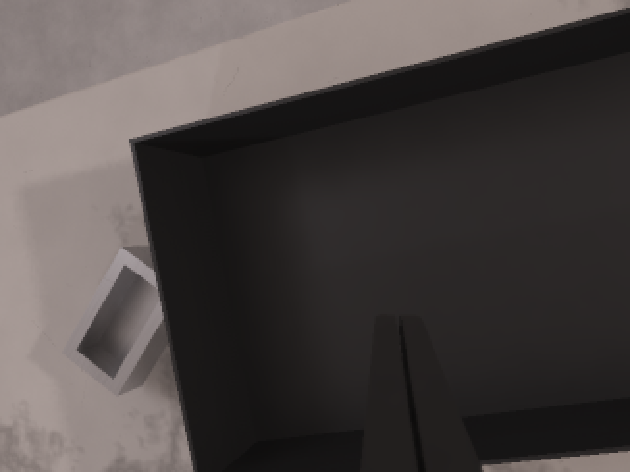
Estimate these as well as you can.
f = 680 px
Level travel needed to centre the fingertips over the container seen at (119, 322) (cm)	23.0cm
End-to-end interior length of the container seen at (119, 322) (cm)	6.8cm
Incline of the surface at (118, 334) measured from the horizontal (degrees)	1 deg
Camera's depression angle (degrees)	74 deg
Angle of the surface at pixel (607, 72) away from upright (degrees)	90 deg
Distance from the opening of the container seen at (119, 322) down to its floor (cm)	2.4cm
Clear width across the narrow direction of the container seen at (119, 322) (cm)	3.3cm
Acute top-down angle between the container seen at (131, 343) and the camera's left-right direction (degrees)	57 deg
